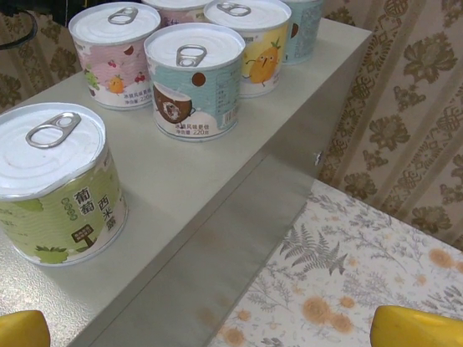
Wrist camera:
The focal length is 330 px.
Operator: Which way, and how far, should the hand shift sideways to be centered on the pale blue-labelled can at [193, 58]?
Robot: 0.9 cm to the left.
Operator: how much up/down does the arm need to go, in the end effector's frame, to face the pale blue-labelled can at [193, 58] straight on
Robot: 6.5 cm up.
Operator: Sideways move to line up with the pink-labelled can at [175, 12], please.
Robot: 2.7 cm to the left.
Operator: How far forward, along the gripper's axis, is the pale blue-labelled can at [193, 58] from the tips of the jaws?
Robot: 18.1 cm.
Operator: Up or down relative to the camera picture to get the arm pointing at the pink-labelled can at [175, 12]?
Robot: Up.
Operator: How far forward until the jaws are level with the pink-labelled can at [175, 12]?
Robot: 26.5 cm.
